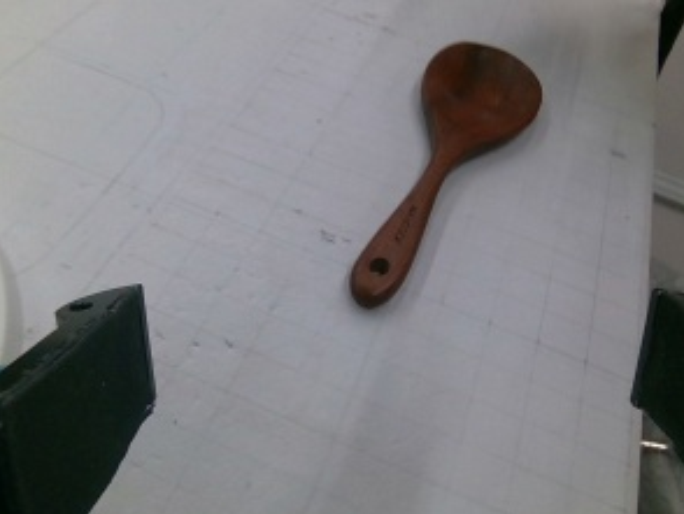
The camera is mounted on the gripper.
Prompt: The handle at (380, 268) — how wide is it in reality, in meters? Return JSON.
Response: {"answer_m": 0.019}

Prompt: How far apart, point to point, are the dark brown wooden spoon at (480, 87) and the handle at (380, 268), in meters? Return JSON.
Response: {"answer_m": 0.150}

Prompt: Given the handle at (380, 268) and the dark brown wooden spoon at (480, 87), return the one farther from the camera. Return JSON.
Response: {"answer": "dark brown wooden spoon"}

